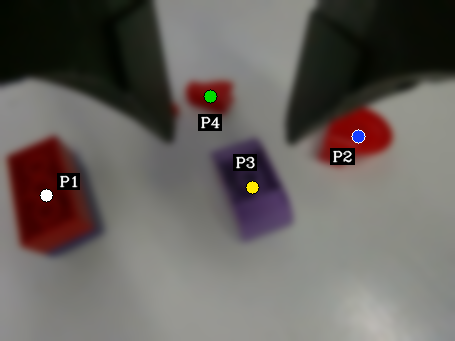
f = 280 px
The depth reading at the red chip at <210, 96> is 20.6 centimetres.
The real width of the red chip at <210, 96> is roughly 2.1 centimetres.
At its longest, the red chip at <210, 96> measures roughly 3.6 centimetres.
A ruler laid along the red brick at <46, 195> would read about 6.7 centimetres.
